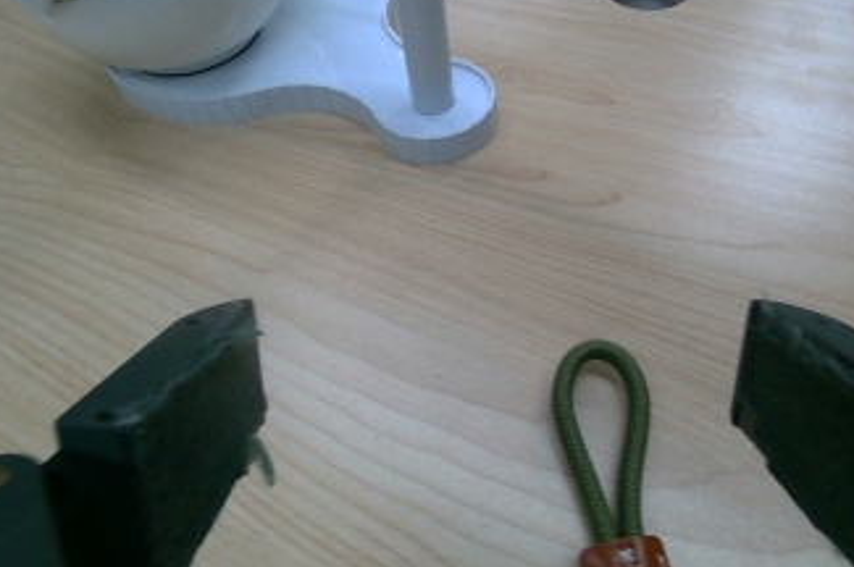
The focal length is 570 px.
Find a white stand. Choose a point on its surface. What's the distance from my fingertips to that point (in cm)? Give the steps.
Where the fingertips would meet: pixel (495, 329), depth ≈ 11.2 cm
White stand: pixel (327, 64), depth ≈ 28.9 cm
Ahead = object depth - fingertip depth = 28.9 - 11.2 = 17.7 cm
Right of the fingertips ≈ -7.1 cm
Down from the fingertips ≈ -12.4 cm
Straight-line distance = sqrt(ahead^2 + right^2 + down^2) = sqrt(17.7^2 + (-7.1)^2 + (-12.4)^2) = 22.7 cm
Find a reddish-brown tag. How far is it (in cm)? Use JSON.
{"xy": [624, 565], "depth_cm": 15.8}
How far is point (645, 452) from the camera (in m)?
0.18
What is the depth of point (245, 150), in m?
0.28
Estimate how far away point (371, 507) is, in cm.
18.3
